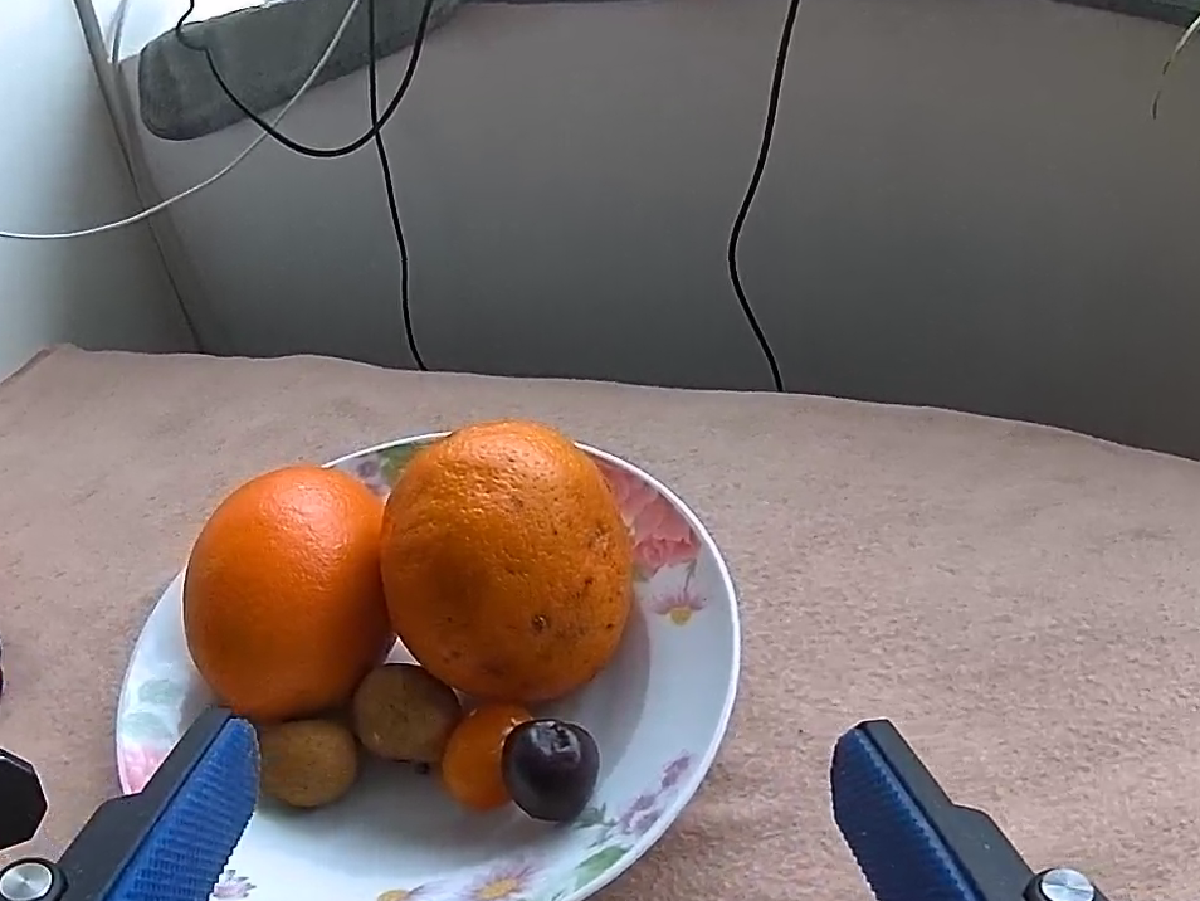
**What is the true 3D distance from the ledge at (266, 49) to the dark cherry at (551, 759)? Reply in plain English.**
approx 48.4 cm

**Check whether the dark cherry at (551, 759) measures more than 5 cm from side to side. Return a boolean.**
false

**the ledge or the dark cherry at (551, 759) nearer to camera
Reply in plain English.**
That would be the dark cherry.

